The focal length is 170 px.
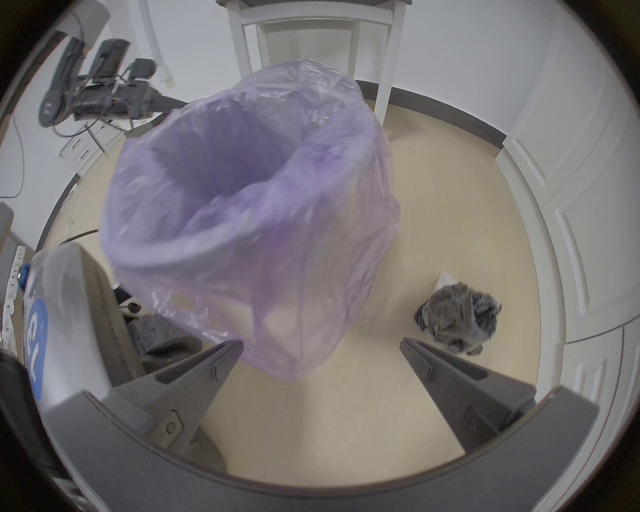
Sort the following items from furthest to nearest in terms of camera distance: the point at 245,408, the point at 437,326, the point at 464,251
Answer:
the point at 464,251
the point at 245,408
the point at 437,326

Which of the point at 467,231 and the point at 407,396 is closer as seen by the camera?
the point at 407,396

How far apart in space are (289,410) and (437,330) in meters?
0.24

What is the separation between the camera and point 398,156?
453mm

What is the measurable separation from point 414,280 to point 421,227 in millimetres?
128

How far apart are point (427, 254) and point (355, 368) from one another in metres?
0.25

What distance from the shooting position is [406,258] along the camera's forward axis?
31.4 centimetres

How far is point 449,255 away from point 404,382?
267mm

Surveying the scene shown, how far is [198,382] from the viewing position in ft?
0.17

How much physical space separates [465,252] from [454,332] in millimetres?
271

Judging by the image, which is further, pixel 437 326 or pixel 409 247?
pixel 409 247

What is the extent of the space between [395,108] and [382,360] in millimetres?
1014

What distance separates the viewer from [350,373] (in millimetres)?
233

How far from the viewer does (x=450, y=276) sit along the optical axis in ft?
0.97

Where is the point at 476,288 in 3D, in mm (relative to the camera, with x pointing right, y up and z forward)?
(333, -67, 284)

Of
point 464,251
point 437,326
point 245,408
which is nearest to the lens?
point 437,326

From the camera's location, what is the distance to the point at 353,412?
206 millimetres

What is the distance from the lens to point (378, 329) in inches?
10.32

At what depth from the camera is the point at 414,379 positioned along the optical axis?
223mm

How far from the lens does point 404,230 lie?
342mm

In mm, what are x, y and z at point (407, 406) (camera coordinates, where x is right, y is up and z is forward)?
(142, -242, 205)

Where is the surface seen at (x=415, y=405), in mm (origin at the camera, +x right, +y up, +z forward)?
(157, -243, 204)

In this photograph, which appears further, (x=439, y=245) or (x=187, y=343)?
(x=439, y=245)
